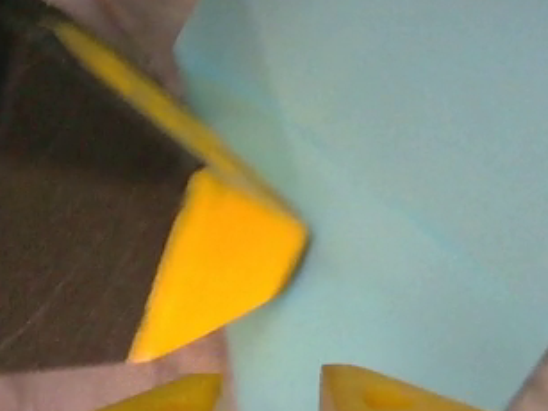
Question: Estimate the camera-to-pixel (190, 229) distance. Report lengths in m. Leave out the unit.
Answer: 0.111

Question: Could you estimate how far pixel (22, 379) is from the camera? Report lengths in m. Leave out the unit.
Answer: 0.195

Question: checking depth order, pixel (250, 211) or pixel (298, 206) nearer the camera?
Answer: pixel (250, 211)

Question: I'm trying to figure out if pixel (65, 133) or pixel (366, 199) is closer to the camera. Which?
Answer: pixel (65, 133)

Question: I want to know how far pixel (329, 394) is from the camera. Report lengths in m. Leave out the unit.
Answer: 0.085

